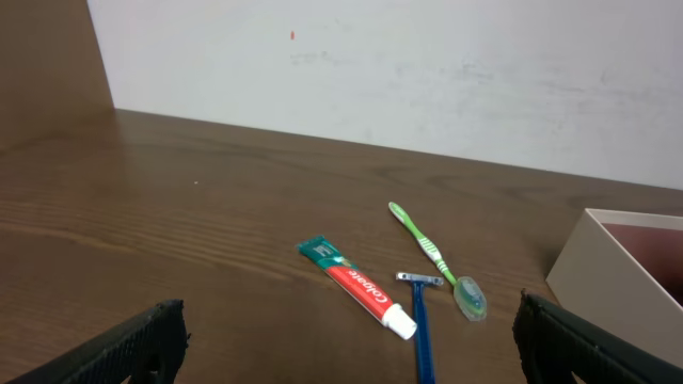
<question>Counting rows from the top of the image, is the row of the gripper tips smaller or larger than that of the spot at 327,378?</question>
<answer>The row number is smaller for the gripper tips.</answer>
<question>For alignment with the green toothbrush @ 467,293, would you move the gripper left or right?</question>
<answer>Pretty sure it's right.</answer>
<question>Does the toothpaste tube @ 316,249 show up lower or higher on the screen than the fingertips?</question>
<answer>The toothpaste tube @ 316,249 is higher in the photo.</answer>
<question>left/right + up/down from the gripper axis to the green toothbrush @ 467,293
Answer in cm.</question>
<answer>You'd move 11.0 centimetres right and 14.5 centimetres down.</answer>
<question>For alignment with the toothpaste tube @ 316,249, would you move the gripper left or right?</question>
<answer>Pretty sure it's left.</answer>
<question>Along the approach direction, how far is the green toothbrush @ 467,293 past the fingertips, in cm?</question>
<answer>Around 16.7 centimetres forward.</answer>
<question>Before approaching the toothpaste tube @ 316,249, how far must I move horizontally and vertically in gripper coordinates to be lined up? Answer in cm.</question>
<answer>The gripper should go 2.9 centimetres left and 13.5 centimetres down.</answer>
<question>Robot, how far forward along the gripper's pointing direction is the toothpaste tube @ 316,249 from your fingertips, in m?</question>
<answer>It's 0.222 metres.</answer>
